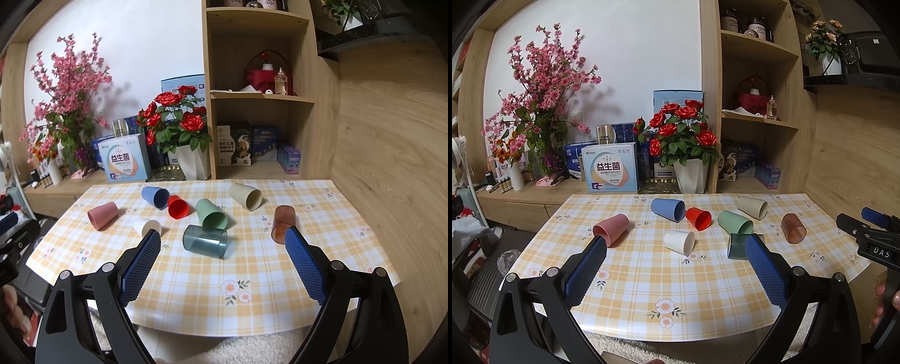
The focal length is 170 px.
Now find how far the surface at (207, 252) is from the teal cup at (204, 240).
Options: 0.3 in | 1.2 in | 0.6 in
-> 1.2 in
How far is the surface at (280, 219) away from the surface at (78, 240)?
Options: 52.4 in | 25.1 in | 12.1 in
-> 25.1 in
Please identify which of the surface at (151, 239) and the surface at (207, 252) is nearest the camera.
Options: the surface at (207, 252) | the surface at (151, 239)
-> the surface at (151, 239)
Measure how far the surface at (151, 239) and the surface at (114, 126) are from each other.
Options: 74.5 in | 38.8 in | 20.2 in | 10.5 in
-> 38.8 in
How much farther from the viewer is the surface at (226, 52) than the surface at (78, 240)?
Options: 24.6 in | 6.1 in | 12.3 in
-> 12.3 in
